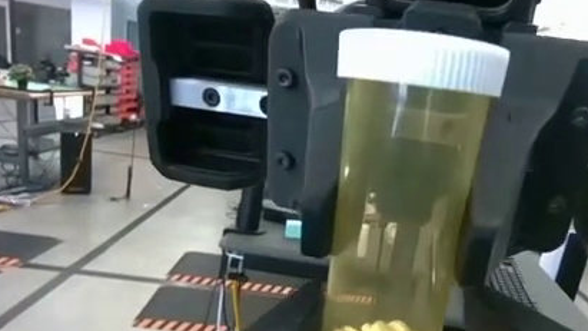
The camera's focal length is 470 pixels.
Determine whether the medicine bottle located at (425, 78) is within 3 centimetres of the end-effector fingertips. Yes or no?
No.
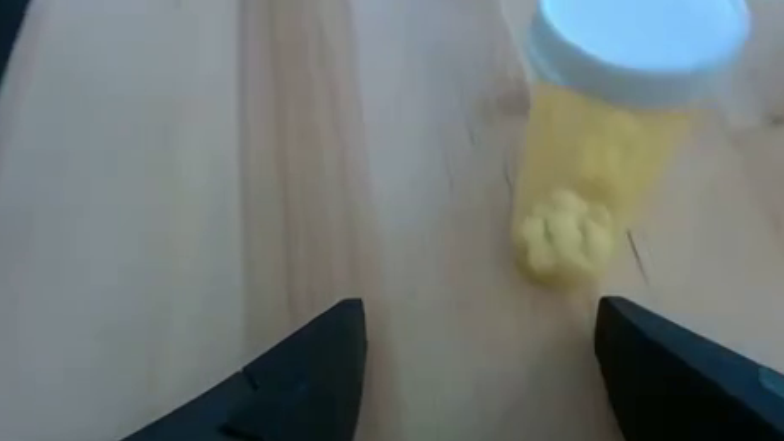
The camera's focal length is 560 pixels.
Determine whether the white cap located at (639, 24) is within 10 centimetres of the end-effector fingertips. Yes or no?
Yes.
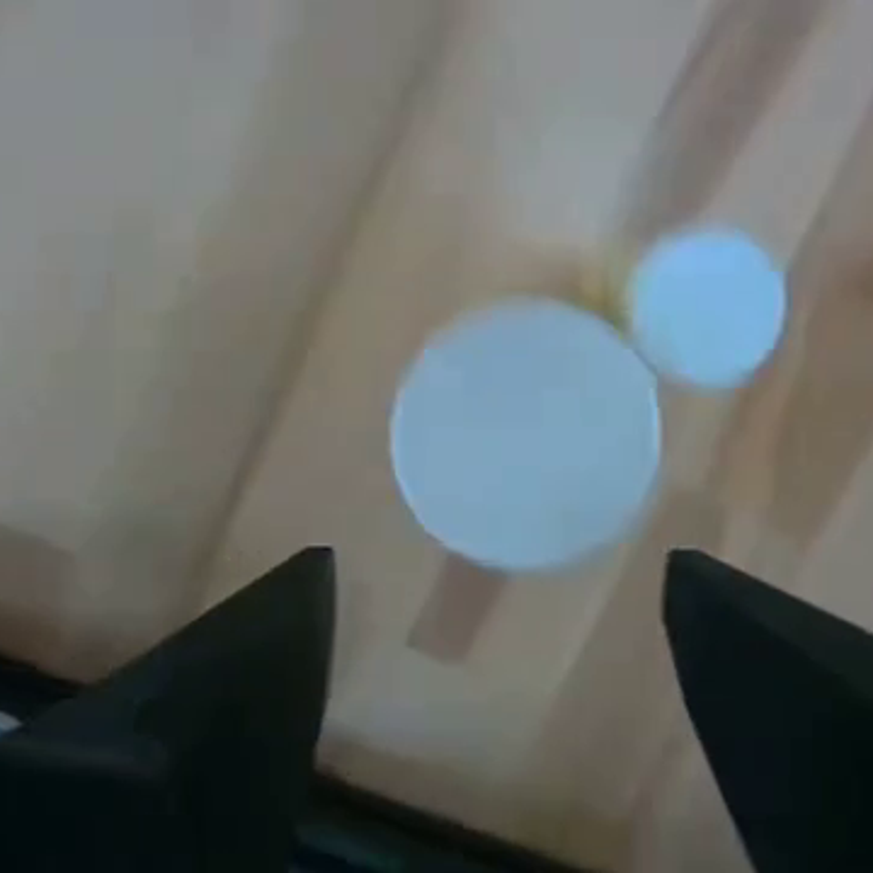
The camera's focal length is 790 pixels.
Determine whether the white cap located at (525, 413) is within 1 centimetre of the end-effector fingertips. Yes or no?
No.
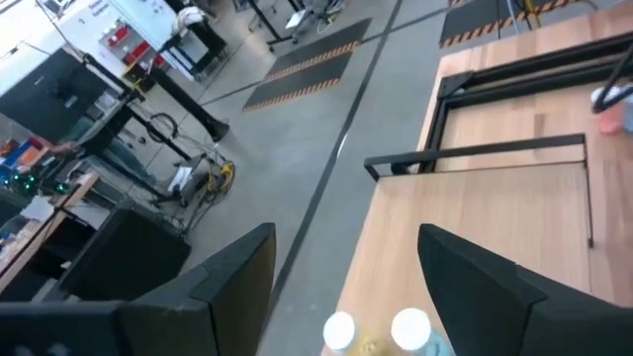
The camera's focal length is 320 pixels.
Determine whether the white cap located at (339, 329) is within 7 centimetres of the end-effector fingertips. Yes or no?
No.
